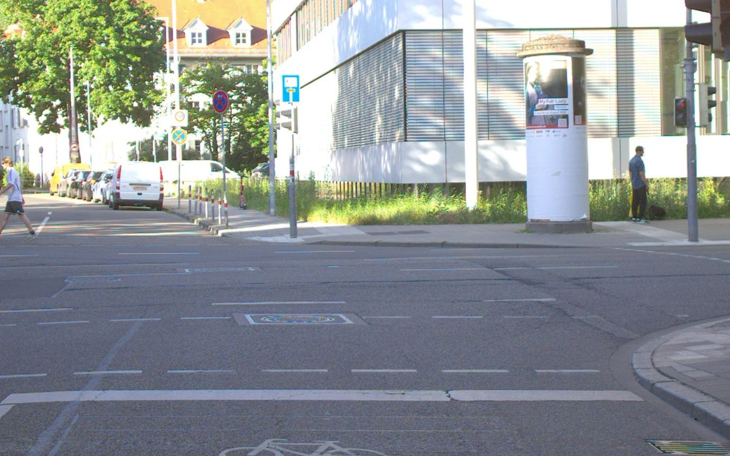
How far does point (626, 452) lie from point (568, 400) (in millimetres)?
1982

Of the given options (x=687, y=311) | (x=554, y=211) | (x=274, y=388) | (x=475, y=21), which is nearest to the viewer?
(x=274, y=388)

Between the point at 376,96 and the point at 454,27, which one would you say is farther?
the point at 376,96

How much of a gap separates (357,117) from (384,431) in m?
52.0

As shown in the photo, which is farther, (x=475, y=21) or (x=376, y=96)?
(x=376, y=96)

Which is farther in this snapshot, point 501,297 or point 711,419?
point 501,297

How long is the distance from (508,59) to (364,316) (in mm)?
30874

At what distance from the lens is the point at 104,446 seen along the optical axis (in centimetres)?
945

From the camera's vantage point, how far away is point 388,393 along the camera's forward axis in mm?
11616

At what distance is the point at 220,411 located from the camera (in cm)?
1081

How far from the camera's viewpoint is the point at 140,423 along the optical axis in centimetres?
1023

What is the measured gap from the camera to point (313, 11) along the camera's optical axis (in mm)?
79094

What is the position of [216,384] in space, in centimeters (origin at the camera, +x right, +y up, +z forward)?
(-106, -111, 1199)

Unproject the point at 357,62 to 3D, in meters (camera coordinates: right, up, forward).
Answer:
(-0.27, 6.04, 61.51)

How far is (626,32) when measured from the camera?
4761 centimetres

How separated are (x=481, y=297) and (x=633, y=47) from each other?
97.4 ft

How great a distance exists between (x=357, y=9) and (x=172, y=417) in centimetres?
5212

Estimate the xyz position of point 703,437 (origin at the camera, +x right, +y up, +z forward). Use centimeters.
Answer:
(203, -124, 1011)

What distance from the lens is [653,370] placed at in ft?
43.3

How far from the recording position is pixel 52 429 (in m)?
10.1

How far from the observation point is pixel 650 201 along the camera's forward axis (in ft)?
128

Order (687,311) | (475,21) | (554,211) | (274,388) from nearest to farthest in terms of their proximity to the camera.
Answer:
(274,388)
(687,311)
(554,211)
(475,21)

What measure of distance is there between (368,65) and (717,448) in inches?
1929
